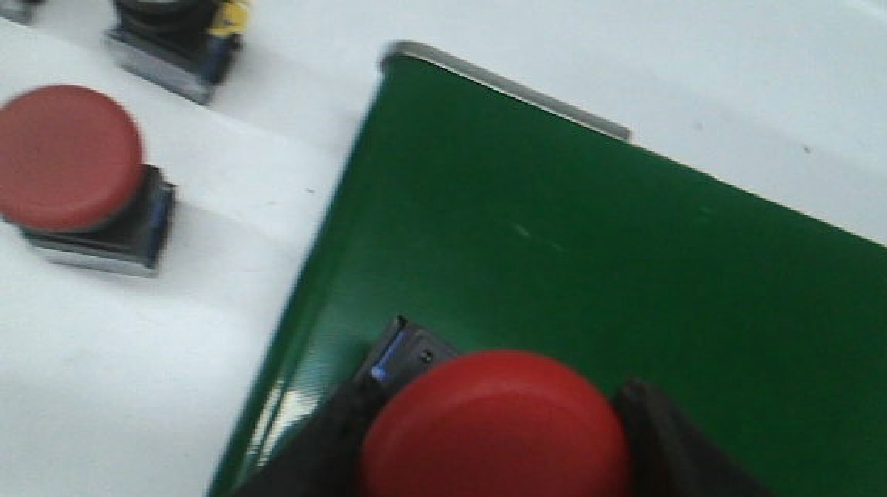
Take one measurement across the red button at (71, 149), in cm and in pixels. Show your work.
Physical span ~ 3.7 cm
Opposite edges: (71, 85), (71, 230)
Apparent span = 230 - 85 = 145 px
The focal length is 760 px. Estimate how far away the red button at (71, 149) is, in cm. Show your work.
Distance from the camera = focal length * physical span / apparent span = 760 * 3.7 / 145 = 19.4 cm
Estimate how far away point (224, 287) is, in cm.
26.1
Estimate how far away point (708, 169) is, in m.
0.33
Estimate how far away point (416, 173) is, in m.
0.22
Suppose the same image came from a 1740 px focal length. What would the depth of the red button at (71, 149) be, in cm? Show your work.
Distance from the camera = focal length * physical span / apparent span = 1740 * 3.7 / 145 = 44.4 cm
